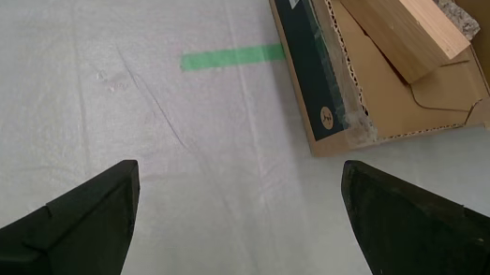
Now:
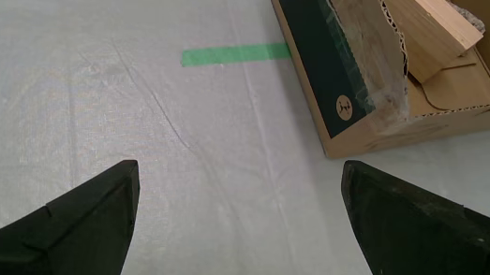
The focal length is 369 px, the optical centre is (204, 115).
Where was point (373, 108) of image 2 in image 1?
[349, 125]
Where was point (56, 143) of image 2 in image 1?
[71, 146]
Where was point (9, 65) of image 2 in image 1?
[26, 75]
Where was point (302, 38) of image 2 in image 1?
[294, 45]
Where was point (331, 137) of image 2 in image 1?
[316, 139]
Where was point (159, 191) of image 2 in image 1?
[161, 187]
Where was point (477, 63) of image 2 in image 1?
[470, 59]
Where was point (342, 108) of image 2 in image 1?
[325, 117]
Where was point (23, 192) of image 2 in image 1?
[46, 190]
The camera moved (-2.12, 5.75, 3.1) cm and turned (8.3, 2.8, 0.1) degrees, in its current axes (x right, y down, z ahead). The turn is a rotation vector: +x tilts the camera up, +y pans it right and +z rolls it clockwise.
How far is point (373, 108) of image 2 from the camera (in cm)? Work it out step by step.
Match in image 1: (349, 125)
Lens distortion: small
Corrected for the turn = (349, 125) rotated by (-8.3, -2.8, -0.1) degrees = (331, 178)
Shift in y = 178 - 108 = 70 px
Pixels from centre = 178 - 115 = 63 px
Depth = (focal length * move down - pixels from centre * move ahead) / shift = (369 * 5.75 - 63 * 3.1) / 70 = (2121.75 - 195.3) / 70 = 1926.45 / 70 = 27.5 cm
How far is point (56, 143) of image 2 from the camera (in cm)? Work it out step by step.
Match in image 1: (71, 146)
Lens distortion: small
Corrected for the turn = (71, 146) rotated by (-8.3, -2.8, -0.1) degrees = (47, 202)
Shift in y = 202 - 143 = 59 px
Pixels from centre = 202 - 115 = 87 px
Depth = (focal length * move down - pixels from centre * move ahead) / shift = (369 * 5.75 - 87 * 3.1) / 59 = (2121.75 - 269.7) / 59 = 1852.05 / 59 = 31.4 cm
